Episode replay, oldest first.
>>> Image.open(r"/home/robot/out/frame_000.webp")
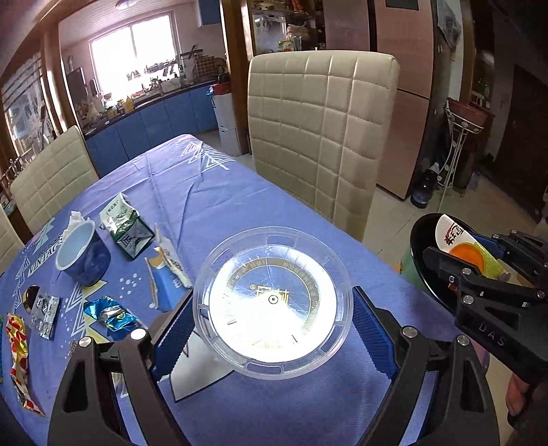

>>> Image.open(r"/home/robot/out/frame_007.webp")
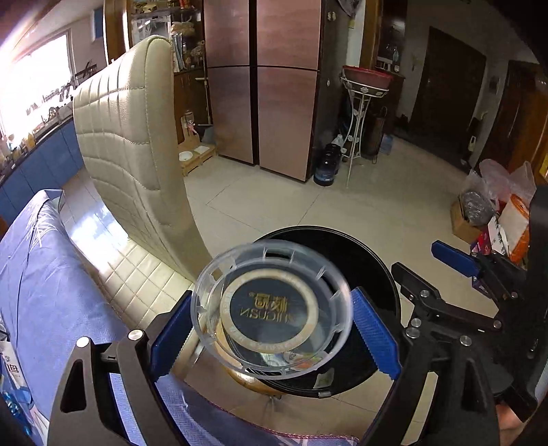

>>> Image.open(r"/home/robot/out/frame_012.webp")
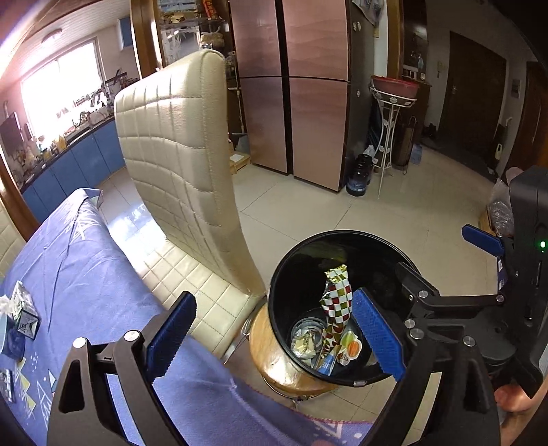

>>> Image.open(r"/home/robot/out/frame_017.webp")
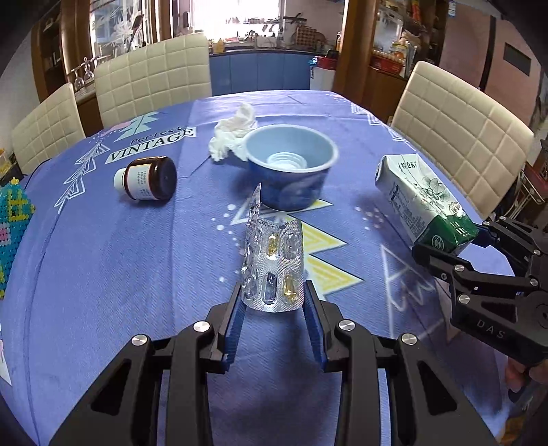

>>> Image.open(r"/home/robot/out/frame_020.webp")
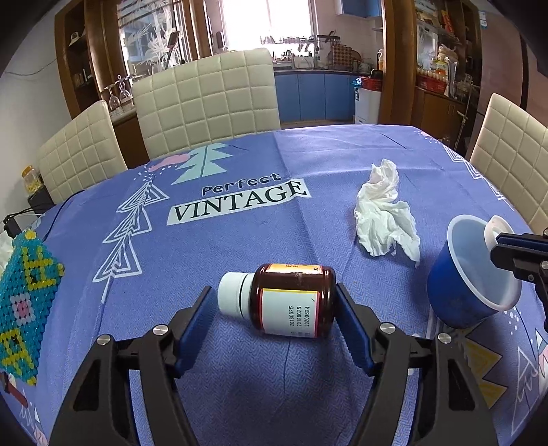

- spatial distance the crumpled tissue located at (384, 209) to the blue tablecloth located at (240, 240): 6 inches
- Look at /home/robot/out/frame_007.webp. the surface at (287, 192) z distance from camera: 54 inches
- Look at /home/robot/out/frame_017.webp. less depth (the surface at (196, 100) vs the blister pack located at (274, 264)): the blister pack located at (274, 264)
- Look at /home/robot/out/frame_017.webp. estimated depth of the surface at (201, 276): 6 inches
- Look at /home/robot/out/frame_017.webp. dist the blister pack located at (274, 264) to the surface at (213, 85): 117 inches
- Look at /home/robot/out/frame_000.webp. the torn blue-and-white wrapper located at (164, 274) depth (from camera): 7 inches
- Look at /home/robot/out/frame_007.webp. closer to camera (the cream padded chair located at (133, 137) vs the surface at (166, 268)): the cream padded chair located at (133, 137)
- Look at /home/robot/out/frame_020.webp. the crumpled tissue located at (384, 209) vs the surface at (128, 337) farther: the crumpled tissue located at (384, 209)
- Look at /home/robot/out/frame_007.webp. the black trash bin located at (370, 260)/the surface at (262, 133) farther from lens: the surface at (262, 133)
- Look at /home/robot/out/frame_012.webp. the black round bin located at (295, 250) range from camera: 11 inches
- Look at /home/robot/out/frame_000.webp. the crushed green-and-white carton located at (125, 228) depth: 8 inches
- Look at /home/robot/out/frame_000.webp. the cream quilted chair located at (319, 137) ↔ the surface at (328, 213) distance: 7 inches
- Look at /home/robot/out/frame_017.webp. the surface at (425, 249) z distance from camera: 5 inches
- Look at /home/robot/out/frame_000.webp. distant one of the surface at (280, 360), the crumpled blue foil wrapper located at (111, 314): the crumpled blue foil wrapper located at (111, 314)
